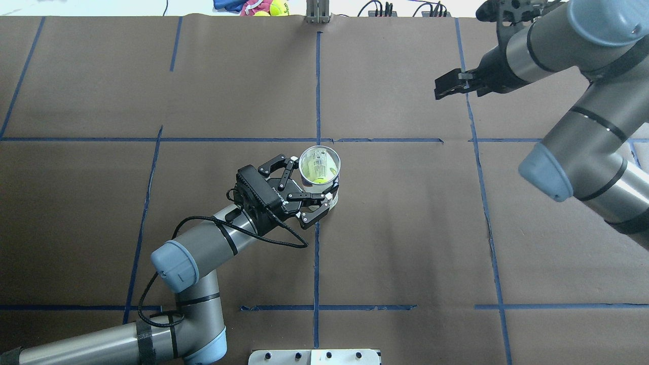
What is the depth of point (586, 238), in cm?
81.5
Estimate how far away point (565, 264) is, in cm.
79.1
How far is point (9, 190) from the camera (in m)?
0.837
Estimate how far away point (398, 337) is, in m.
0.737
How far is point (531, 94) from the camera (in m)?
0.948
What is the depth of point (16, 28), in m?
1.020
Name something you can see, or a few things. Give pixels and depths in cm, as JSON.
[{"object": "clear plastic tennis ball can", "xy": [319, 162], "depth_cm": 71.4}, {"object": "blue cloth", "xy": [235, 6], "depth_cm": 117.6}, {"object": "tennis balls beside cloth", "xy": [277, 7], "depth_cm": 111.5}, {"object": "pink cloth", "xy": [250, 7], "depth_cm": 115.6}, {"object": "aluminium frame post", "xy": [317, 11], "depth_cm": 99.1}]
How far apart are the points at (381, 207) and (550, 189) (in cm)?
41.2
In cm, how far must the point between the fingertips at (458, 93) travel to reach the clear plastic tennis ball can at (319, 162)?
30.2
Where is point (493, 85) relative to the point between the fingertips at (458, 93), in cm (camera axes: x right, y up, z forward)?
0.5, -2.2, -13.3
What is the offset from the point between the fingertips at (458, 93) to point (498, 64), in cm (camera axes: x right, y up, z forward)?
-0.2, 0.1, -16.5
